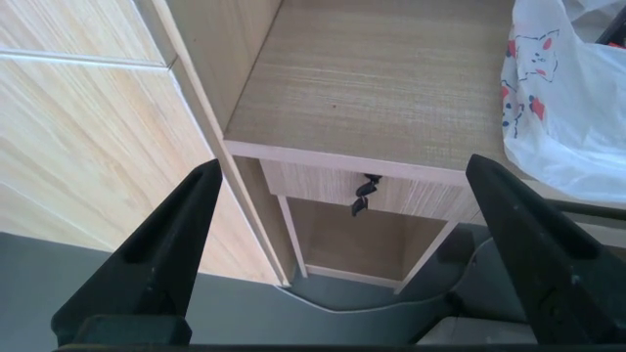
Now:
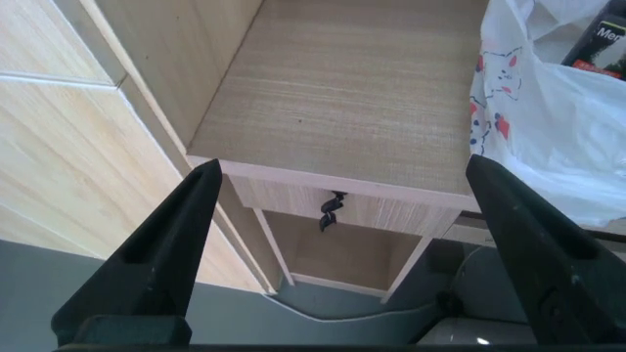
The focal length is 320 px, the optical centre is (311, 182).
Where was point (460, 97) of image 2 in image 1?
[490, 82]
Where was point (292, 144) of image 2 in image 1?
[328, 128]
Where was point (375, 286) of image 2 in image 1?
[389, 277]
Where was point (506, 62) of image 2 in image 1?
[539, 45]
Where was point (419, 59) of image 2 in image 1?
[446, 46]
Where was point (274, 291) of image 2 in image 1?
[288, 283]
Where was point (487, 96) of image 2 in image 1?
[521, 79]
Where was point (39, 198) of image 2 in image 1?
[64, 189]
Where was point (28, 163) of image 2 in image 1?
[61, 151]
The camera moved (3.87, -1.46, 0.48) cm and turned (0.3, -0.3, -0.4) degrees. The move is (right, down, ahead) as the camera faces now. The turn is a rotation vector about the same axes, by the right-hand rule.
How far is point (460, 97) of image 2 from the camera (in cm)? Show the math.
Same point in image 1: (490, 82)
Lens distortion: small
With the camera's turn undone = (490, 82) rotated by (-0.3, 0.3, 0.4) degrees = (493, 85)
Disparity in x = 493 - 460 = 33 px
Pixels from centre = 493 - 311 = 182 px
Depth = (focal length * move right - pixels from centre * move ahead) / disparity = (320 * 3.87 - 182 * 0.48) / 33 = (1238.4 - 87.36) / 33 = 1151.04 / 33 = 34.9 cm
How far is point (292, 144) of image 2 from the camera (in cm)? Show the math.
Same point in image 1: (328, 128)
Lens distortion: small
With the camera's turn undone = (328, 128) rotated by (-0.3, 0.3, 0.4) degrees = (330, 130)
Disparity in x = 330 - 292 = 38 px
Pixels from centre = 330 - 311 = 19 px
Depth = (focal length * move right - pixels from centre * move ahead) / disparity = (320 * 3.87 - 19 * 0.48) / 38 = (1238.4 - 9.12) / 38 = 1229.28 / 38 = 32.3 cm
